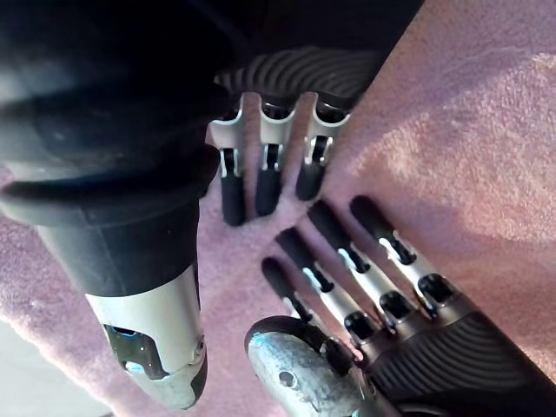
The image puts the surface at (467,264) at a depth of seventeen centimetres.
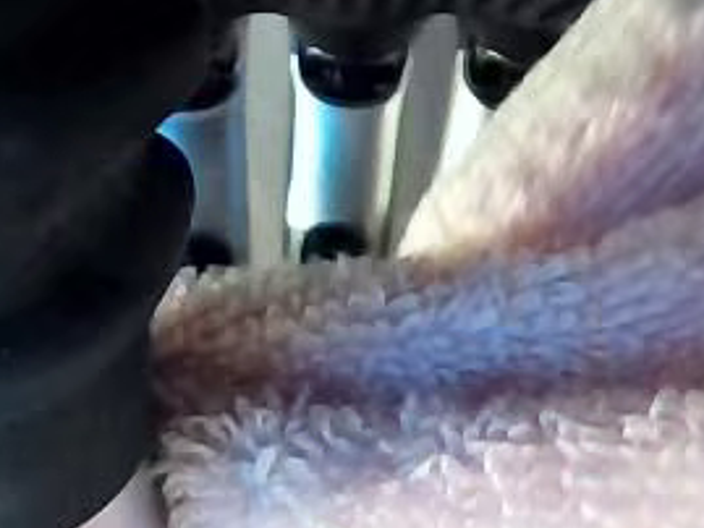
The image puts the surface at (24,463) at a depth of six centimetres.
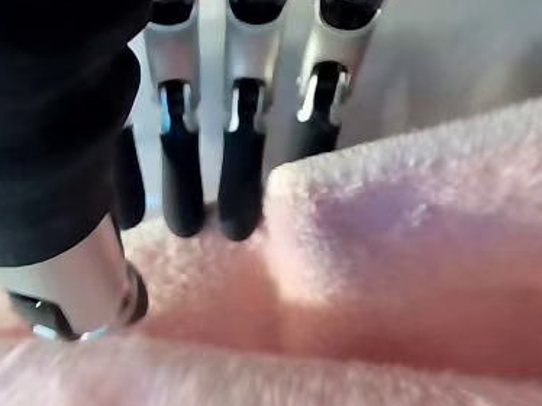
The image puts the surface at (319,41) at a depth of twelve centimetres.
